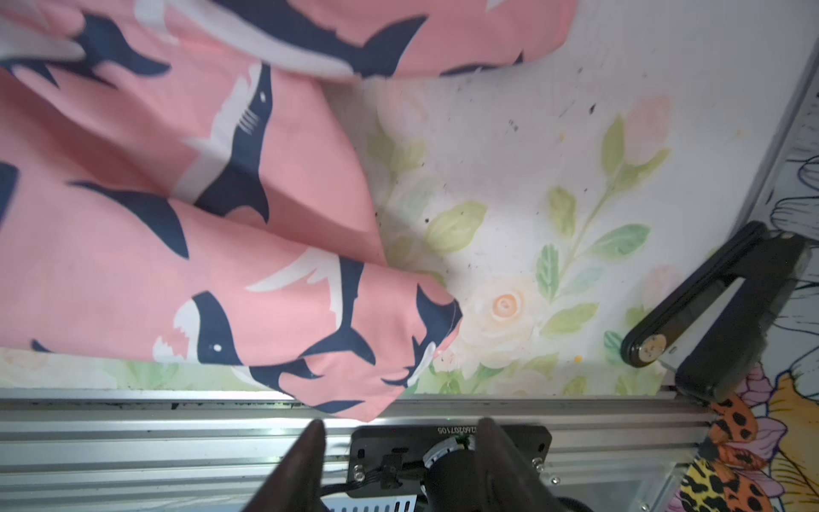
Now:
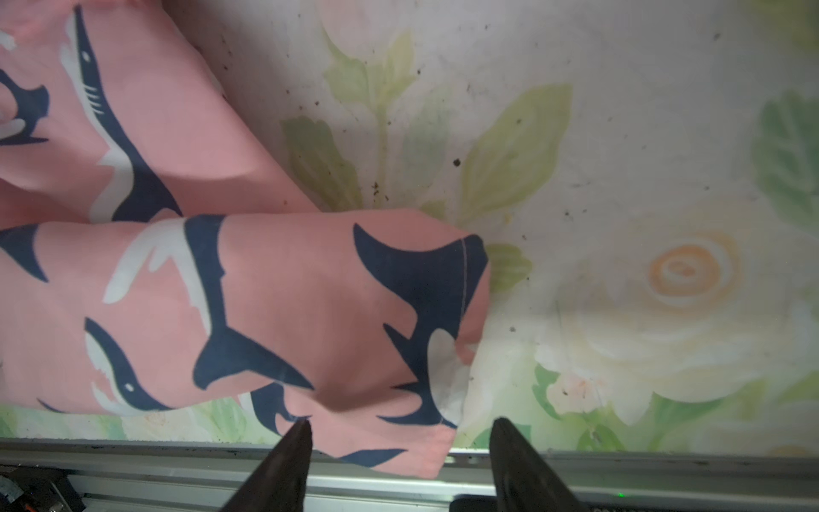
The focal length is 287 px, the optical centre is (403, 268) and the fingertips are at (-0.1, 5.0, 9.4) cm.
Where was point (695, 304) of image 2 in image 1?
[505, 321]
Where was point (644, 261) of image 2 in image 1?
[492, 297]
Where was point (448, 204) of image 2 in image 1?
[415, 241]
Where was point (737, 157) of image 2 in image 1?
[532, 262]
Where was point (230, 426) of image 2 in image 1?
[153, 373]
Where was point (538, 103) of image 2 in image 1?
[472, 208]
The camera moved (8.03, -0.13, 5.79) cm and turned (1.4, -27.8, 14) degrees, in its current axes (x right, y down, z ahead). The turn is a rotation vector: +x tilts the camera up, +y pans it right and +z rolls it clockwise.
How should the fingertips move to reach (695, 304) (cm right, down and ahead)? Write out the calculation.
Match in image 1: (505, 321)
Lens distortion: small
Corrected for the turn = (505, 321) rotated by (-1.4, 27.8, -14) degrees = (732, 292)
Parallax in x = 732 - 695 = 37 px
Pixels from centre = 732 - 403 = 329 px
Depth = (focal length × move right - pixels from centre × move ahead) / parallax = (287 × 8.03 - 329 × 5.79) / 37 = (2304.61 - 1904.91) / 37 = 399.7 / 37 = 10.8 cm
Right of the camera = (x - centre x) × depth / focal length = (695 - 403) × 10.8 / 287 = 11.0 cm
Down from the camera = (y - centre y) × depth / focal length = (304 - 268) × 10.8 / 287 = 1.4 cm
Offset = (right, down, depth) - fingertips = (11.0, 1.4, 10.8) - (-0.1, 5.0, 9.4) = (11.1, -3.6, 1.4) cm
Would the fingertips close on that exact spot? no
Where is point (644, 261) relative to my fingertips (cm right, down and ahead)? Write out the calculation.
Match in image 1: (492, 297)
Lens distortion: small
Corrected for the turn = (492, 297) rotated by (-1.4, 27.8, -14) degrees = (697, 264)
Parallax in x = 697 - 644 = 53 px
Pixels from centre = 697 - 403 = 294 px
Depth = (focal length × move right - pixels from centre × move ahead) / parallax = (287 × 8.03 - 294 × 5.79) / 53 = (2304.61 - 1702.26) / 53 = 602.35 / 53 = 11.4 cm
Right of the camera = (x - centre x) × depth / focal length = (644 - 403) × 11.4 / 287 = 9.6 cm
Down from the camera = (y - centre y) × depth / focal length = (261 - 268) × 11.4 / 287 = -0.3 cm
Offset = (right, down, depth) - fingertips = (9.6, -0.3, 11.4) - (-0.1, 5.0, 9.4) = (9.7, -5.3, 2.0) cm
Would the fingertips close on that exact spot? no
